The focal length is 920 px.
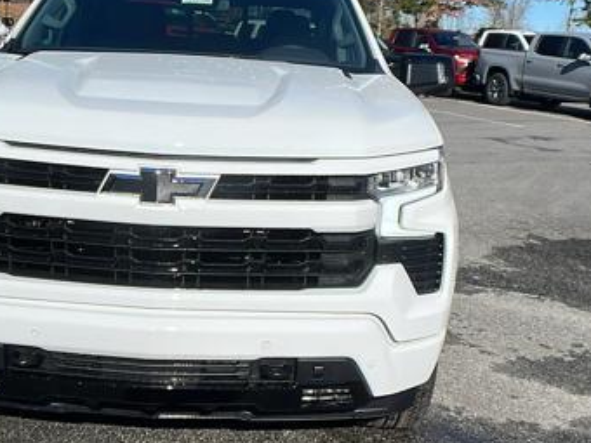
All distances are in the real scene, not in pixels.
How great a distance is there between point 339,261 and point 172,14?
2.07 meters

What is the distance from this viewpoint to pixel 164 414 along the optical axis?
2995 mm

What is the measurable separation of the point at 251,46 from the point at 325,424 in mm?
1996

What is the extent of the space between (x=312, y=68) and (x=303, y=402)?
1665 millimetres

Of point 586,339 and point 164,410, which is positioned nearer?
point 164,410

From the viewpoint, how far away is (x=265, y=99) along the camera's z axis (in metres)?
3.24

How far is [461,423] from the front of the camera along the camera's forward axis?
4072 millimetres

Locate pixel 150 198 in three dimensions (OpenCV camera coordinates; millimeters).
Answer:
(-453, -70, 2856)

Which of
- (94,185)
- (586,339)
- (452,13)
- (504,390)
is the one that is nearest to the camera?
(94,185)

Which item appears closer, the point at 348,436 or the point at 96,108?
the point at 96,108

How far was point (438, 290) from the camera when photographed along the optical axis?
3.22 metres

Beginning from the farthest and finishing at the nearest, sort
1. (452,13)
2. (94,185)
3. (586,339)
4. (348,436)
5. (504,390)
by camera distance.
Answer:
1. (452,13)
2. (586,339)
3. (504,390)
4. (348,436)
5. (94,185)

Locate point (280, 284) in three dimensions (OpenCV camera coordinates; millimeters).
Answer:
(-49, 202, 2994)

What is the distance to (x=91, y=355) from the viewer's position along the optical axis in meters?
2.89

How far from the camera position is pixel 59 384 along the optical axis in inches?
115

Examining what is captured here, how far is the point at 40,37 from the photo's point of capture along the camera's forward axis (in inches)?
171

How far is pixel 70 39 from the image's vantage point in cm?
429

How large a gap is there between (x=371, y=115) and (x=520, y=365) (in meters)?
2.16

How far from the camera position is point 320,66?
422cm

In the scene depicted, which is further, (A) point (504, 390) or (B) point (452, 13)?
(B) point (452, 13)

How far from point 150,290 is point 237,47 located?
184cm

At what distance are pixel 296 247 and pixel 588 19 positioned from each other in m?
36.6

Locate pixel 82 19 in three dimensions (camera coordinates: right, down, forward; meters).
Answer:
(-1.04, -0.99, 4.46)
